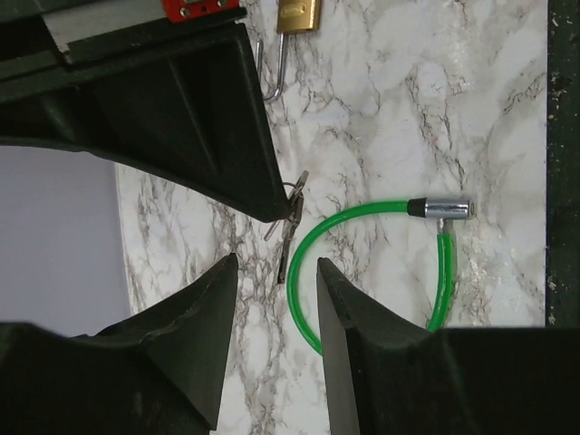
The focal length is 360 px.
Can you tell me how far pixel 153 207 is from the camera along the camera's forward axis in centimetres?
64.7

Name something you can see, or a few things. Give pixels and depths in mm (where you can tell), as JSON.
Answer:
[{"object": "key", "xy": [288, 238]}, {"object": "brass padlock", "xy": [299, 15], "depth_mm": 406}]

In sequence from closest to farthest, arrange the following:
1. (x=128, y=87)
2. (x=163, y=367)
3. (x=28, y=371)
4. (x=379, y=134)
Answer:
(x=28, y=371), (x=163, y=367), (x=128, y=87), (x=379, y=134)

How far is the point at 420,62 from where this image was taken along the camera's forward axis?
0.35 metres

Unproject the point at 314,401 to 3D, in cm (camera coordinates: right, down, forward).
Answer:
(3.0, 23.9, 47.1)

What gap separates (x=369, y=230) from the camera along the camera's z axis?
400 mm

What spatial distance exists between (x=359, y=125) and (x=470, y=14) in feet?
0.46

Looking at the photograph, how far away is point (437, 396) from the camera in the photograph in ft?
0.10

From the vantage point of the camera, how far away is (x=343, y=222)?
0.42 m

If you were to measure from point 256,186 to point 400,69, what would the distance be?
0.29 metres

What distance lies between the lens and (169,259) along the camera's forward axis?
63.5cm

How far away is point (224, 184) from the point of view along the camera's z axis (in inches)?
5.52

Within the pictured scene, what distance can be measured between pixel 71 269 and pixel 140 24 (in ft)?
2.30

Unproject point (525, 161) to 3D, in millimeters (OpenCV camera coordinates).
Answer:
(203, -52, 306)

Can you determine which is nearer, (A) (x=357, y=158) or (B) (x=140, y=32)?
(B) (x=140, y=32)

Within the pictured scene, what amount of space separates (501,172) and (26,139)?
34.3 centimetres

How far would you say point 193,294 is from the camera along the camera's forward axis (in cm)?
10.0

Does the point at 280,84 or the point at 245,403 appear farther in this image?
the point at 245,403
